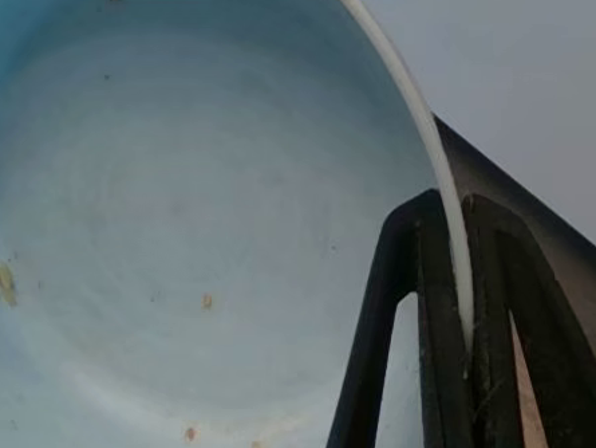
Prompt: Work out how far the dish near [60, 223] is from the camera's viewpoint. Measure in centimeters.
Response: Looks like 18.8cm.

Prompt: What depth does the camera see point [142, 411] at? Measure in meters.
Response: I'd estimate 0.189m.

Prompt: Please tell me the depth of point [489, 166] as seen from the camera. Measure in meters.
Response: Somewhere near 1.163m.

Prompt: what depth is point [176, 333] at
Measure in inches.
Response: I'd say 7.4in.

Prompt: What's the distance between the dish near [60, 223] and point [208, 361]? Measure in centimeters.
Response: That's roughly 4.3cm.

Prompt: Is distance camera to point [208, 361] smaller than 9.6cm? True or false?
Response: false

